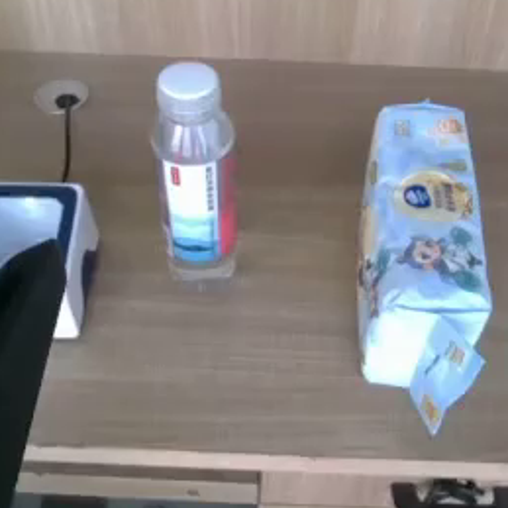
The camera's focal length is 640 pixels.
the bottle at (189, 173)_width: 5.2 centimetres
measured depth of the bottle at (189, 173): 42.9 centimetres
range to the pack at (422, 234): 48.3 centimetres
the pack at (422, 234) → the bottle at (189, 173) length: 18.1 centimetres
